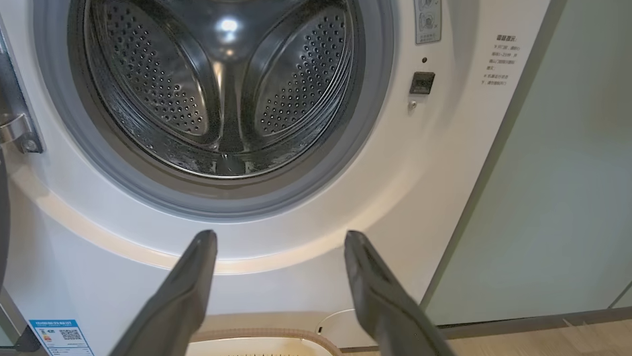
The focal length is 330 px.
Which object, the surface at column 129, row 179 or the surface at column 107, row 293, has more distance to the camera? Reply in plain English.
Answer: The surface at column 107, row 293 lies farther out.
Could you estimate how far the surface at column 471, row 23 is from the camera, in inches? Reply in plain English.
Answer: The surface at column 471, row 23 sits about 12.3 in away.
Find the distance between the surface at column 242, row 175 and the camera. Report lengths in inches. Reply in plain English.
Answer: Maybe 16.2 in.
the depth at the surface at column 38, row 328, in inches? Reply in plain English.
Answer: I'd estimate 16.6 in.
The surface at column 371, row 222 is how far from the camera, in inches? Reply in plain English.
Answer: 16.4 in.
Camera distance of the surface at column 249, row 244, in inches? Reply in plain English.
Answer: Depth: 16.6 in.
